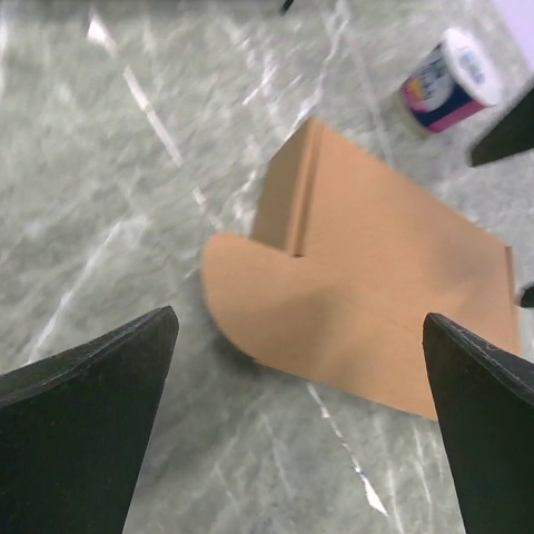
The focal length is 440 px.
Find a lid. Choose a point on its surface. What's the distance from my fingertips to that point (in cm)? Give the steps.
Where the fingertips would meet: at (297, 321), depth ≈ 14.9 cm
Lid: at (473, 69), depth ≈ 35.3 cm
Ahead = object depth − fingertip depth = 35.3 − 14.9 = 20.4 cm
Right of the fingertips ≈ 13.6 cm
Down from the fingertips ≈ -18.1 cm
Straight-line distance = √(ahead² + right² + down²) = √(20.4² + 13.6² + (-18.1)²) = 30.5 cm
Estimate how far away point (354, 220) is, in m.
0.224
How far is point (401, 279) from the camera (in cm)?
23.2
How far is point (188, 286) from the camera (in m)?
0.221
